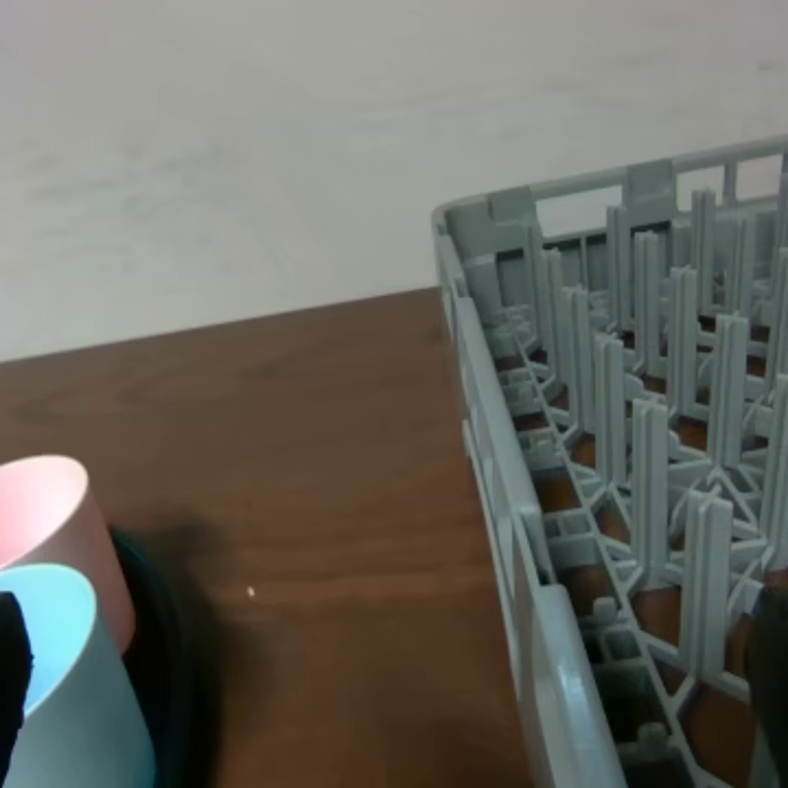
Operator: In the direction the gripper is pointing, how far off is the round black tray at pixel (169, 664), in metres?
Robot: 0.142
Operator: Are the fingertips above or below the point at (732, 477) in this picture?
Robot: Below
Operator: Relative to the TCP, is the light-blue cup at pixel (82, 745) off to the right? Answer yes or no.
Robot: No
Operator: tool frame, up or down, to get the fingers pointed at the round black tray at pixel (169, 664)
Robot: down
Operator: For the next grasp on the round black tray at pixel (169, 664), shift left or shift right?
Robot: left
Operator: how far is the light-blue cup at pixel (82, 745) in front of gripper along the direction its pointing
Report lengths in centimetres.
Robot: 7.5
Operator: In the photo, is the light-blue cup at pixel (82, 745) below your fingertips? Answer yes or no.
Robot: Yes
